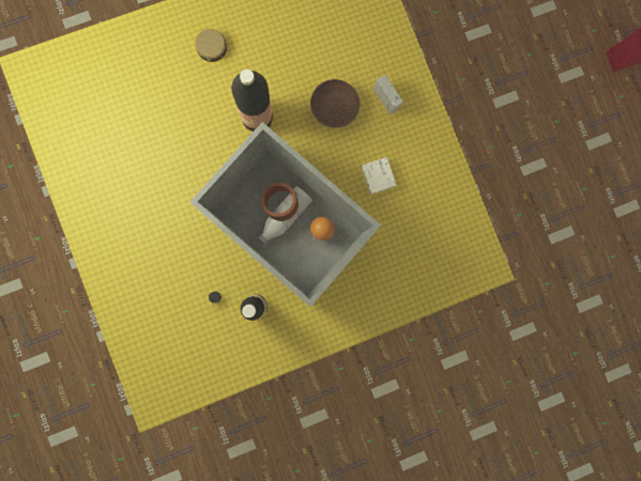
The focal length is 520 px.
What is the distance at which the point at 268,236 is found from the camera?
142.5 cm

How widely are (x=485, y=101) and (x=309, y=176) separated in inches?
50.98

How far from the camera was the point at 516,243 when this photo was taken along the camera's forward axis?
226.3cm

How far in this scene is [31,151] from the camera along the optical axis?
2195 millimetres

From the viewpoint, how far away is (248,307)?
1227 mm

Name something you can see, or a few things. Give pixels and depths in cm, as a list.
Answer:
- bowl (335, 103): 149.9 cm
- box (387, 94): 143.9 cm
- bottle (285, 205): 141.9 cm

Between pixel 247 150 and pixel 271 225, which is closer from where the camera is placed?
pixel 247 150

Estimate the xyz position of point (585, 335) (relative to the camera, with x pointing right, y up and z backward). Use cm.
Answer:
(114.9, -41.0, -225.1)

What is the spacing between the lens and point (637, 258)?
7.491 feet

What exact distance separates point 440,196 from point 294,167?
0.43 m

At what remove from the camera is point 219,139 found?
1482 mm

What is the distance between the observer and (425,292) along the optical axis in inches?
58.28

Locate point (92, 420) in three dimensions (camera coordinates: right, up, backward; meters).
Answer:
(-0.926, -0.732, -2.137)

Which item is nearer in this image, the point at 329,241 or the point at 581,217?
the point at 329,241

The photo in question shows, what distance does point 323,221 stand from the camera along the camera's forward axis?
55.66 inches

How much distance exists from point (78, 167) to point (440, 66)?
61.56 inches

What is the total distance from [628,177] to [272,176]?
67.55 inches

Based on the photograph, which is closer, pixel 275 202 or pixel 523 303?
pixel 275 202
